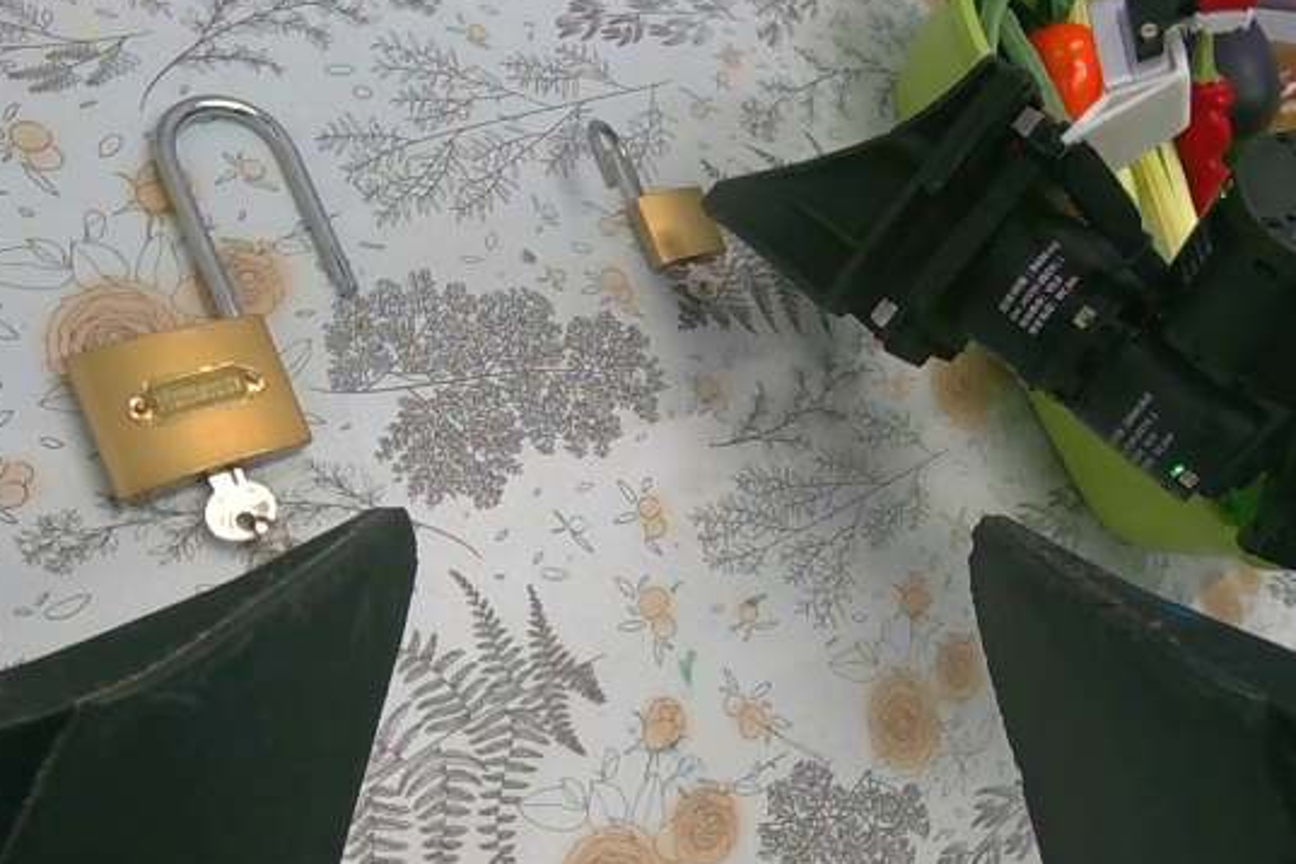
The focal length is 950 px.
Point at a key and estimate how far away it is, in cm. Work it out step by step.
Position in the image: (242, 508)
Edges: (241, 469), (241, 541)
Span in the image = 541 - 469 = 72 px
Physical span ≈ 2.2 cm
Distance = focal length · physical span / span in the image = 950 · 2.2 / 72 = 29.0 cm
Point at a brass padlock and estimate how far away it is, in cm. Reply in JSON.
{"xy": [182, 404], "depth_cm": 27.9}
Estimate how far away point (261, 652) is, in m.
0.099
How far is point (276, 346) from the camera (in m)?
0.300
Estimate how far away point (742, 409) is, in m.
0.406
